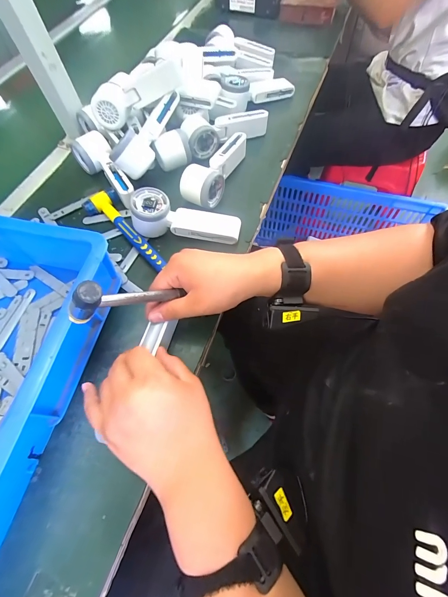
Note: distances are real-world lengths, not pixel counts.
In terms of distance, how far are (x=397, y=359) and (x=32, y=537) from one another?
0.405 metres

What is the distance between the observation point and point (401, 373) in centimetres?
25.5

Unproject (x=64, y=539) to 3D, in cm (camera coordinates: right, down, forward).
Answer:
(-16.1, 24.4, 28.9)

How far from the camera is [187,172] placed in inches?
18.04

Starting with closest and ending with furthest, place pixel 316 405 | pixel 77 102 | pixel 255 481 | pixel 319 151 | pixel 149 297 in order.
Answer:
pixel 255 481, pixel 149 297, pixel 316 405, pixel 77 102, pixel 319 151

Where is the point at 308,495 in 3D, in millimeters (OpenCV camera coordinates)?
(90, 212, 307)

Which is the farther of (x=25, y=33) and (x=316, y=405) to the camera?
(x=25, y=33)

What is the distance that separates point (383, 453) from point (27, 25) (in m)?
0.709

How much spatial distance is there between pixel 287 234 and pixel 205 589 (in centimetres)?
116.6

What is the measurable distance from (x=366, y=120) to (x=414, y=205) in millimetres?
310

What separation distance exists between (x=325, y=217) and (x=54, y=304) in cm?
98.0

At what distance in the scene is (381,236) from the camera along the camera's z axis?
37.0 cm

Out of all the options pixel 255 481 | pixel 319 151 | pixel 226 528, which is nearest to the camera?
pixel 226 528

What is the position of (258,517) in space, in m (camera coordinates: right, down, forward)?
(0.030, 0.193, 0.252)

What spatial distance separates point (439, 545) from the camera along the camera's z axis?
0.534 ft

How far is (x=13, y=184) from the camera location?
1.173 m

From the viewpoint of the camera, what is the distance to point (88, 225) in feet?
1.575

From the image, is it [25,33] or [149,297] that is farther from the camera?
[25,33]

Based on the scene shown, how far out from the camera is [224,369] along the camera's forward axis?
42.64 inches

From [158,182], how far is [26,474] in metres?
0.495

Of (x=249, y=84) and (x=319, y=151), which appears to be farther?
(x=319, y=151)

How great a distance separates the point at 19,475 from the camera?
29.9 centimetres

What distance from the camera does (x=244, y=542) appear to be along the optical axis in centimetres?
22.3
